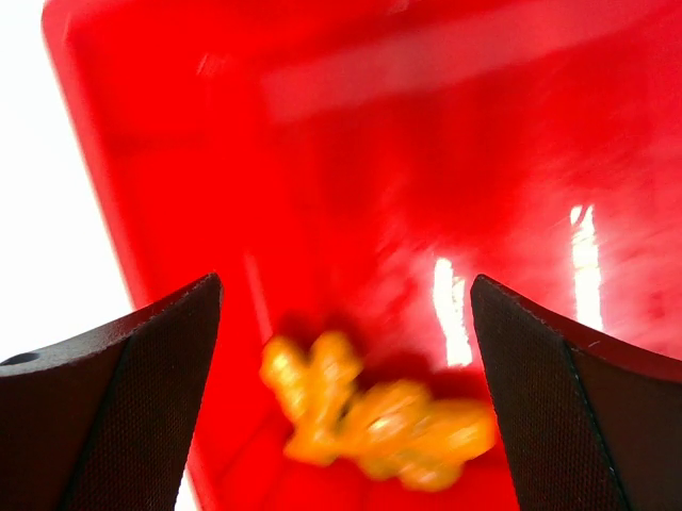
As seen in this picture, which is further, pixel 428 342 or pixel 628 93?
pixel 428 342

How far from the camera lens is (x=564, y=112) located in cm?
18.2

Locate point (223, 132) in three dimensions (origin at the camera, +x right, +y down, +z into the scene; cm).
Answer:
(-7.0, -5.3, 23.7)

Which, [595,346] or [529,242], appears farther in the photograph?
[529,242]

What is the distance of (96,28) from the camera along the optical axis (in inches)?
6.91

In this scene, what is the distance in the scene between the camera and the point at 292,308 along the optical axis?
25.1cm

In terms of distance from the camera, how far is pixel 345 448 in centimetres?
23.5

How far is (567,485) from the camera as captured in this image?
3.15 inches

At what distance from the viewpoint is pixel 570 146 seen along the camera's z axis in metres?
0.18

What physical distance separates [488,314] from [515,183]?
0.291 ft

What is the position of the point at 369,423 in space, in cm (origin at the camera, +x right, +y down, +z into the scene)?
(1.1, 10.3, 22.1)

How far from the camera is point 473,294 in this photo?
138mm

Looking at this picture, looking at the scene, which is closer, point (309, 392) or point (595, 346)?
point (595, 346)

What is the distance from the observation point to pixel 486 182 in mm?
198

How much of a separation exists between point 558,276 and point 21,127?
36.8cm

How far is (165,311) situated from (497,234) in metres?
0.15

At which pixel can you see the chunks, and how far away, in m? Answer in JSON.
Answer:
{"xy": [373, 421], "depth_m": 0.220}

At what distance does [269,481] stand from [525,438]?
203 millimetres

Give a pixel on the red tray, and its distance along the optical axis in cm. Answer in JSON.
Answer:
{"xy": [426, 160], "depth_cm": 20.6}
